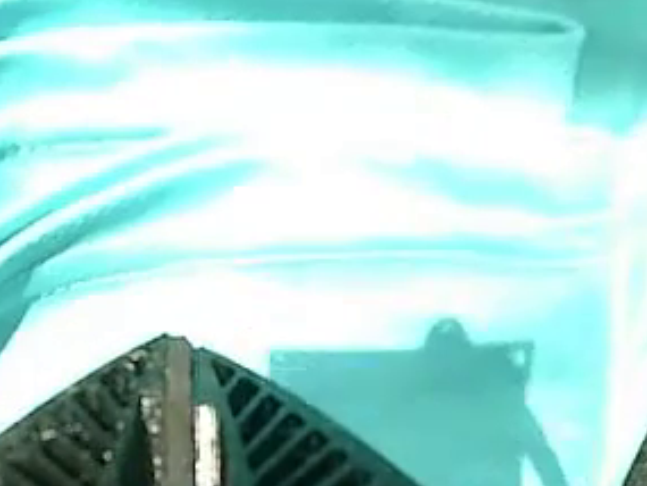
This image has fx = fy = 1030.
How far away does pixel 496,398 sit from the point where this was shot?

It's roughly 0.166 metres from the lens.

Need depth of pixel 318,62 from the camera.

The camera is 0.154 metres from pixel 318,62.

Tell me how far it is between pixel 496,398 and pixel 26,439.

Looks like 0.082 metres.

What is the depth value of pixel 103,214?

About 0.154 metres.

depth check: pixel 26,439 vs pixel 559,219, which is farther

Pixel 559,219 is the farther one.

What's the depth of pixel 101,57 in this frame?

The depth is 0.151 metres.

